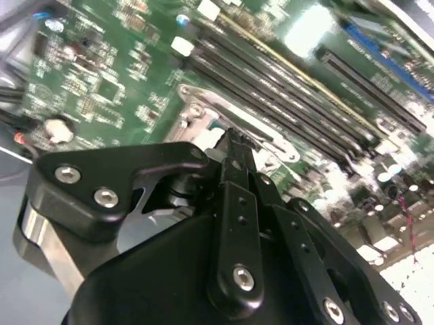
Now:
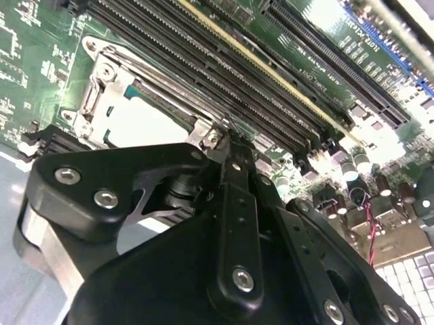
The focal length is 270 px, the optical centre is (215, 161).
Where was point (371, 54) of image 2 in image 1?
[394, 84]
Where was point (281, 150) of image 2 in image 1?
[327, 161]
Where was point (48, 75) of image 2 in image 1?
[141, 116]
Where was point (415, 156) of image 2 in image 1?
[431, 157]
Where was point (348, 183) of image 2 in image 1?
[382, 183]
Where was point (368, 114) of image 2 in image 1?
[394, 127]
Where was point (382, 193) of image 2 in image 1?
[410, 189]
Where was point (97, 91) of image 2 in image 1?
[183, 126]
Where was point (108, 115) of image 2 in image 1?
hidden
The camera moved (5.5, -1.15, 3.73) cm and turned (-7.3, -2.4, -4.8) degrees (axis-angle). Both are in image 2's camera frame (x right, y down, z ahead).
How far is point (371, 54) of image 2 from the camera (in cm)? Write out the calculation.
In image 1: (394, 84)
Lens distortion: small
With the camera's turn undone = (394, 84) rotated by (7.3, 2.4, 4.8) degrees = (427, 59)
Shift in x = 427 − 371 = 56 px
Pixels from centre = 427 − 215 = 212 px
Depth = (focal length × move right − pixels from centre × move ahead) ÷ shift = (270 × 5.5 − 212 × 3.73) ÷ 56 = (1485 − 790.76) ÷ 56 = 694.24 ÷ 56 = 12.4 cm
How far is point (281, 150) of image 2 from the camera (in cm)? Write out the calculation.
In image 1: (327, 161)
Lens distortion: small
With the camera's turn undone = (327, 161) rotated by (7.3, 2.4, 4.8) degrees = (342, 136)
Shift in x = 342 − 281 = 61 px
Pixels from centre = 342 − 215 = 127 px
Depth = (focal length × move right − pixels from centre × move ahead) ÷ shift = (270 × 5.5 − 127 × 3.73) ÷ 61 = (1485 − 473.71) ÷ 61 = 1011.29 ÷ 61 = 16.6 cm
